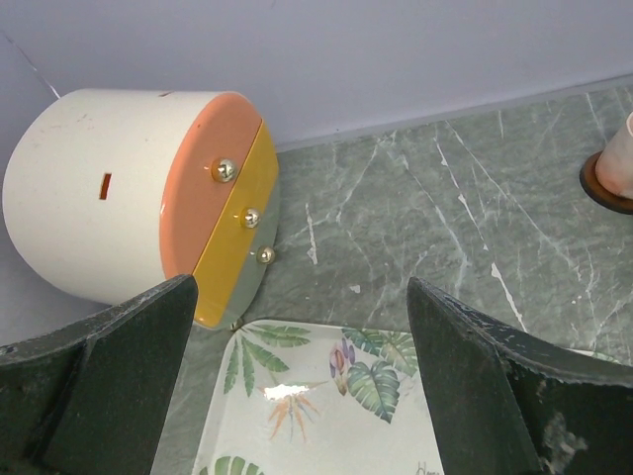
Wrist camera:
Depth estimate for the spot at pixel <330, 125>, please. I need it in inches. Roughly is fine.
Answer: 26
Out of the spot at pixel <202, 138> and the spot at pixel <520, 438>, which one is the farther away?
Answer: spot at pixel <202, 138>
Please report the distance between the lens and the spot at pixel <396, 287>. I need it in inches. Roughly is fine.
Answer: 19
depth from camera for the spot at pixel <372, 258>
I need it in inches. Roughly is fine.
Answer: 20
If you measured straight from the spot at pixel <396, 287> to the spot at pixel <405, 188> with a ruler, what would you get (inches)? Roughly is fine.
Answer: 6
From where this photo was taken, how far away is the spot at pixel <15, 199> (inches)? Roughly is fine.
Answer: 13
